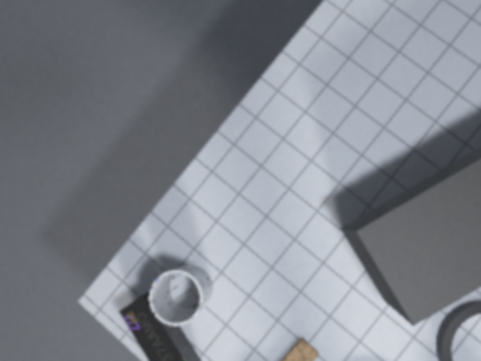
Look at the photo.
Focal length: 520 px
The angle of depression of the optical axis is 83 deg.
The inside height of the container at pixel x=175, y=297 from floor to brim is 7 cm.
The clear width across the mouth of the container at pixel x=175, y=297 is 5 cm.
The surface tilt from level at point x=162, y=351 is 0 deg.
